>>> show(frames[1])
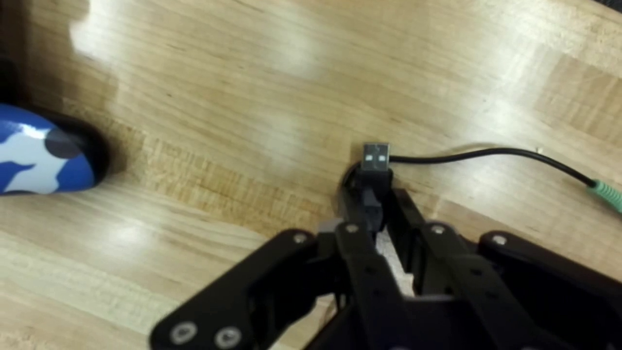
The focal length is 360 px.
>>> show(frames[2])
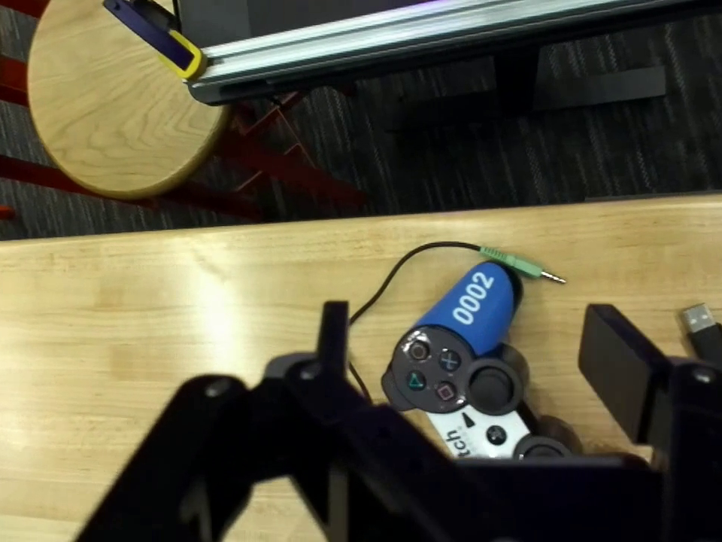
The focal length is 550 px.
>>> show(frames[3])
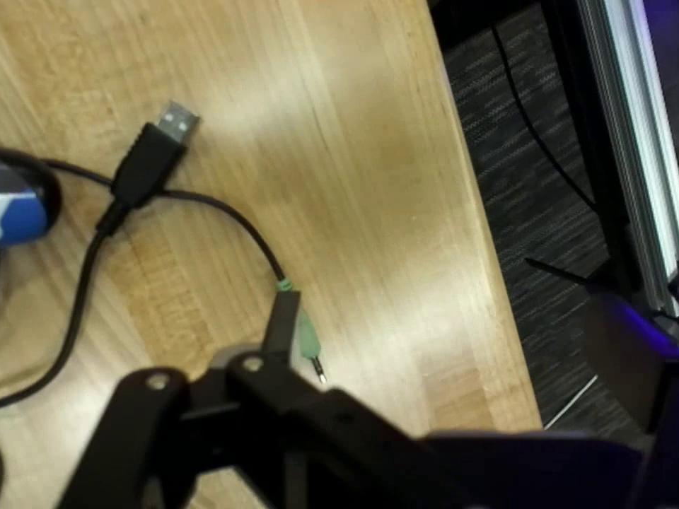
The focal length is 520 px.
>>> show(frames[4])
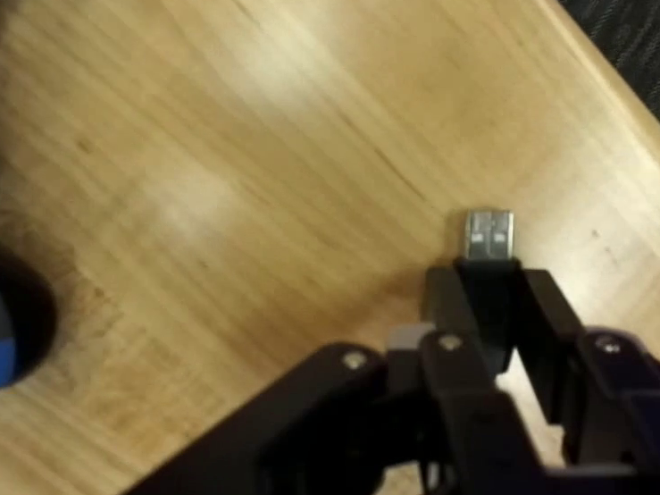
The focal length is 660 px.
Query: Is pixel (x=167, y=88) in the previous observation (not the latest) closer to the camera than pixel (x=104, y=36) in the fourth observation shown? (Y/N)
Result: N
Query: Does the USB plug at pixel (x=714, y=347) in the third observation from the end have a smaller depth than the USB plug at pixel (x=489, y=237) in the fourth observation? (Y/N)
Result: N
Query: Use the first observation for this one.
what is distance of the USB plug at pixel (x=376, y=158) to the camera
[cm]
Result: 16.5 cm
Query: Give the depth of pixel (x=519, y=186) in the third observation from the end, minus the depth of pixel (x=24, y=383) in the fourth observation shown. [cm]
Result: 107.4 cm
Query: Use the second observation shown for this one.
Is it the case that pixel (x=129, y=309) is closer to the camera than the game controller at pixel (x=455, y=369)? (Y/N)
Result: N
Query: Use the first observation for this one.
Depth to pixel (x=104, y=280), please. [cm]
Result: 19.1 cm
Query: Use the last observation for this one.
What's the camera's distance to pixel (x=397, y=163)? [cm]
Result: 16.7 cm
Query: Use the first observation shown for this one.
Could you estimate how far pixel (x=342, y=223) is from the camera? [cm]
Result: 12.9 cm
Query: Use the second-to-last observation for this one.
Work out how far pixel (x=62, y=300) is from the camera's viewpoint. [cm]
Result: 20.8 cm
